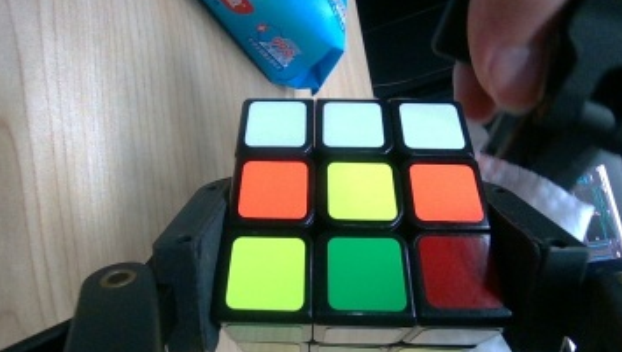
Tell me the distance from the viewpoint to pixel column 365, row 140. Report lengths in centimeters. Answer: I'd estimate 9.6 cm.
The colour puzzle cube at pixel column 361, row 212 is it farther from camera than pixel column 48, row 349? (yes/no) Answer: yes
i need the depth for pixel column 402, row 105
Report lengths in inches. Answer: Pixel column 402, row 105 sits about 4.0 in away.
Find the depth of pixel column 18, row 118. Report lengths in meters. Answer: 0.125 m, roughly.
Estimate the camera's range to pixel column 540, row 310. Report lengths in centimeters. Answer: Pixel column 540, row 310 sits about 6.9 cm away.
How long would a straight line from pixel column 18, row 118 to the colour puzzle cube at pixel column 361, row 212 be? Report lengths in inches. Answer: roughly 4.7 in
